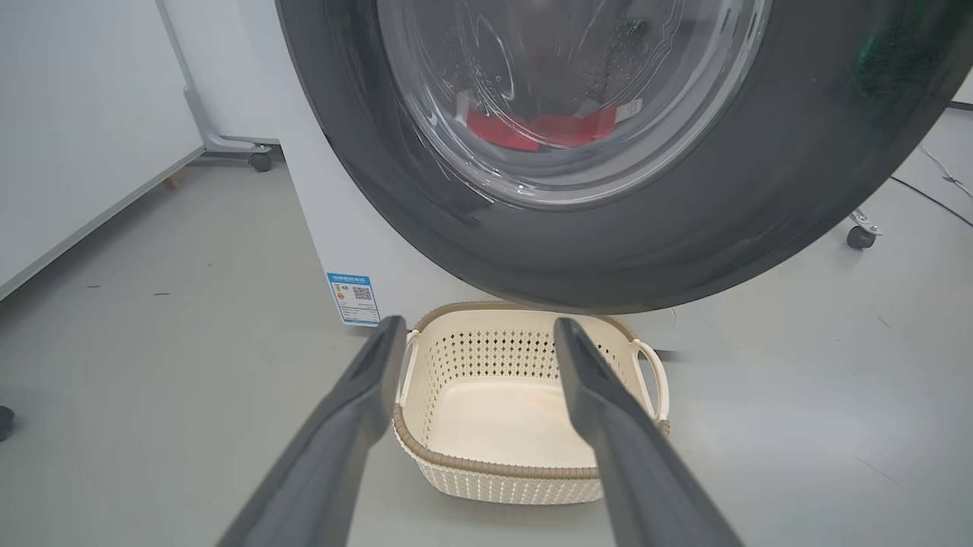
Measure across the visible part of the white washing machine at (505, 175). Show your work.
Real span ≈ 52.2 cm
Opposite edges: (291, 175), (888, 175)
Span in pixels = 888 − 291 = 597 px
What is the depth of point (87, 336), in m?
0.61
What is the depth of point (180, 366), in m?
0.57
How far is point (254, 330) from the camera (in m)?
0.63
